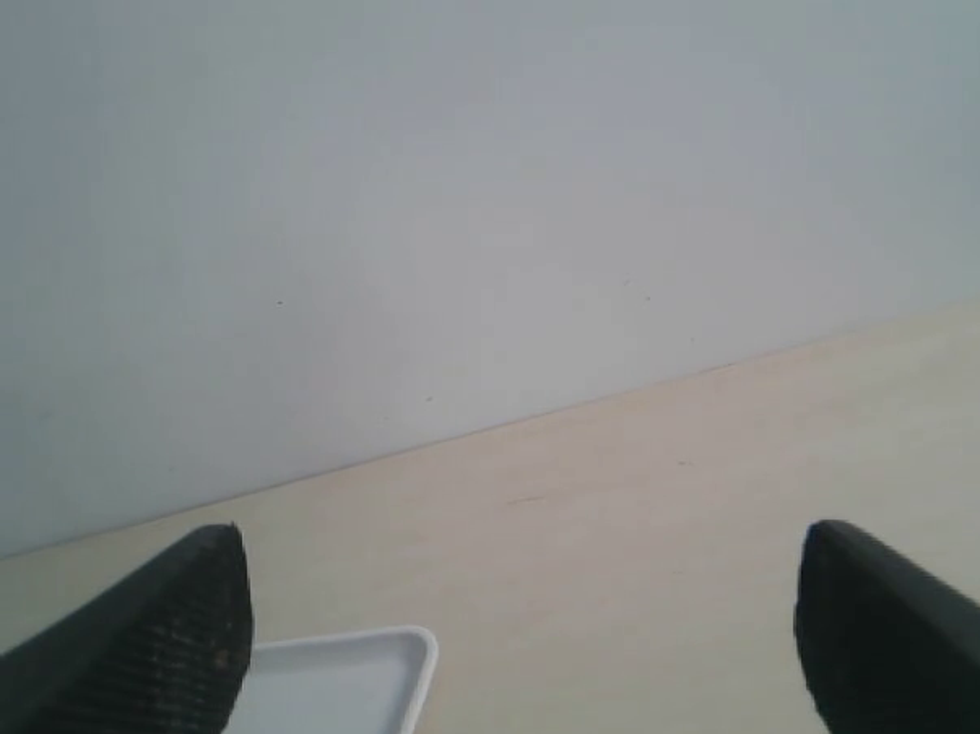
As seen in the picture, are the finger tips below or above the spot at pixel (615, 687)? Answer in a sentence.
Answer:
In the picture, the finger tips are above the spot at pixel (615, 687).
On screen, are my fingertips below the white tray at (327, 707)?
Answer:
No.
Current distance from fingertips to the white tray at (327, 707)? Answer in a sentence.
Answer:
The distance from the fingertips to the white tray at (327, 707) is 38.3 centimeters.
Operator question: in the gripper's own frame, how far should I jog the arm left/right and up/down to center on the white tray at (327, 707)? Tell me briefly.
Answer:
Move 10.4 centimeters left and 26.6 centimeters down.
